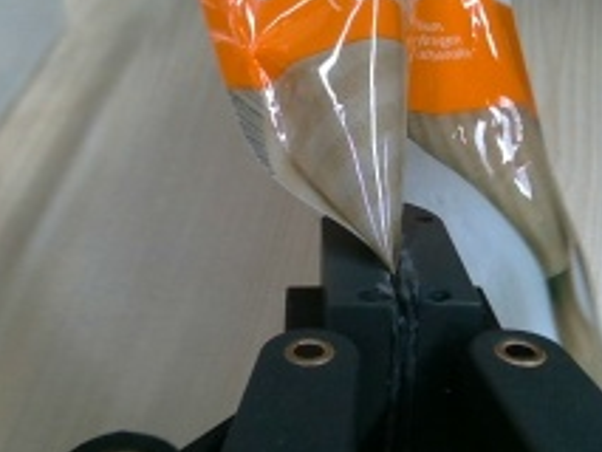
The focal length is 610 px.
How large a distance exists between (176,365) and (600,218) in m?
0.147

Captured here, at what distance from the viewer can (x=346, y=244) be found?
0.334 feet

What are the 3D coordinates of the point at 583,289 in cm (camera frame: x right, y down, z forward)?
(8.9, 2.0, 19.0)

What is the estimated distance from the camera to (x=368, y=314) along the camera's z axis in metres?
0.082

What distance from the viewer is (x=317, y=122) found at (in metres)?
0.100

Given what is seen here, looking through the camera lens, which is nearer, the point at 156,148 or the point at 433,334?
the point at 433,334

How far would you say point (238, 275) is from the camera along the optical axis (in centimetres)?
18.7

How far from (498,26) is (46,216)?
144 millimetres

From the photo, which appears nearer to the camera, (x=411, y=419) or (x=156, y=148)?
(x=411, y=419)

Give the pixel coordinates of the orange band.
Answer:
[329, 38]

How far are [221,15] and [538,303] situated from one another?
3.30 inches

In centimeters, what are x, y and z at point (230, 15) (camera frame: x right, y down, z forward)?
(-1.2, -3.6, 10.4)

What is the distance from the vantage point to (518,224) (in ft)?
0.429

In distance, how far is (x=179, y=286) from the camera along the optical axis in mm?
184

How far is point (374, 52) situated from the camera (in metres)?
0.100

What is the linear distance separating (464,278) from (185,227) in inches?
4.83

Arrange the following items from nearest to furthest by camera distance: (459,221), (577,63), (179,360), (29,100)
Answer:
(459,221) < (179,360) < (29,100) < (577,63)

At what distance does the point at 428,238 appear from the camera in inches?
4.13
